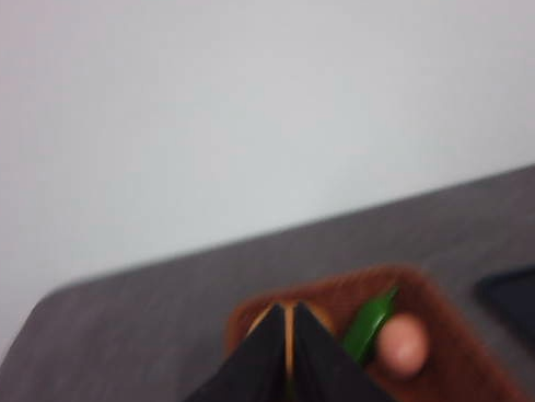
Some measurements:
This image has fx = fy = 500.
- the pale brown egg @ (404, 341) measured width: 43 millimetres
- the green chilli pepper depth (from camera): 465 millimetres
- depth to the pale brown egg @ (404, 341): 423 millimetres
